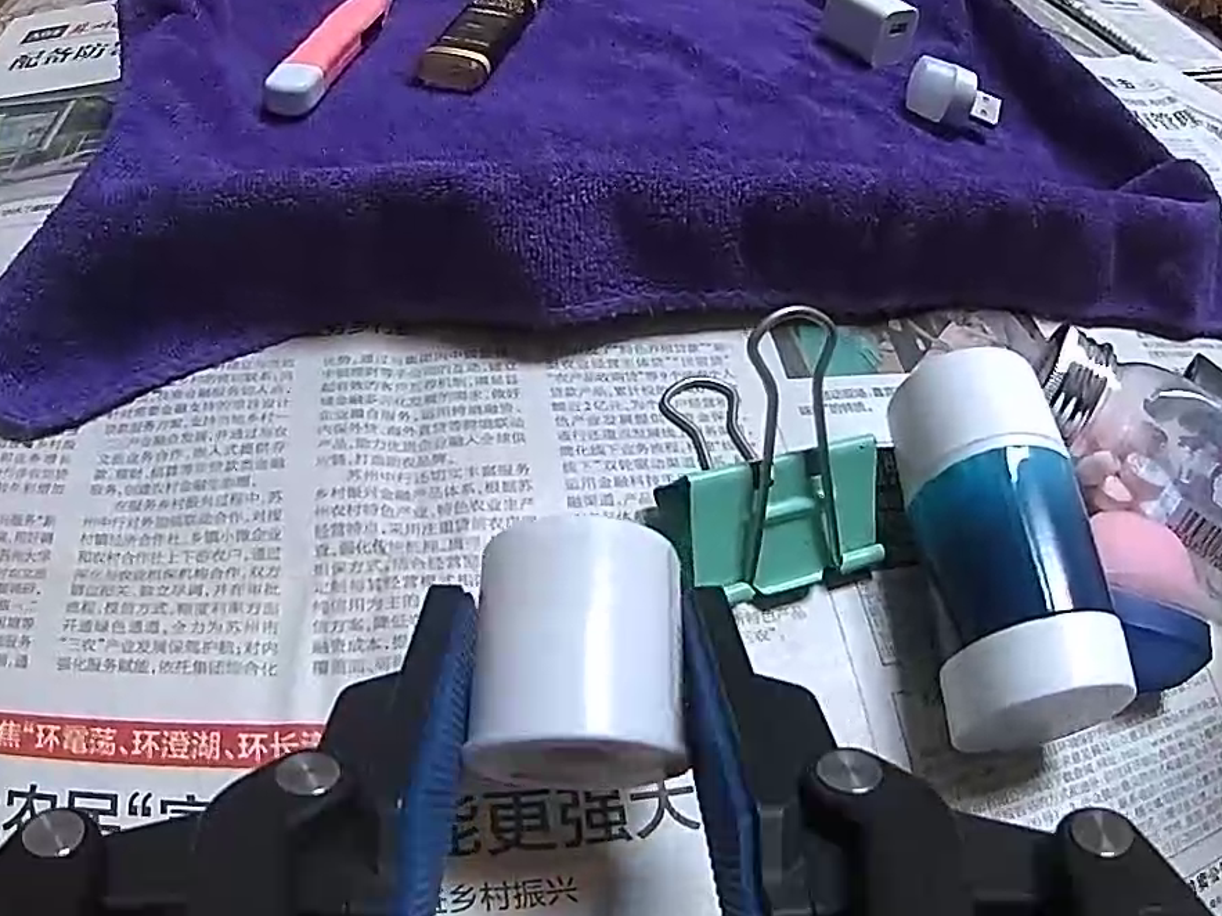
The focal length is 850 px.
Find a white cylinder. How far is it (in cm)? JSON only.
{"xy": [573, 688], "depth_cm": 9.6}
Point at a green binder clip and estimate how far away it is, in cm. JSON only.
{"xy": [774, 525], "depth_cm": 15.3}
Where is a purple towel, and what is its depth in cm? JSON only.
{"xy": [642, 112], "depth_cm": 25.5}
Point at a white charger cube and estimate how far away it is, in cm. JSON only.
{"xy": [865, 20], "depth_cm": 29.1}
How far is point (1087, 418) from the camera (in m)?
0.167
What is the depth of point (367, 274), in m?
0.179
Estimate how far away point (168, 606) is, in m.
0.141
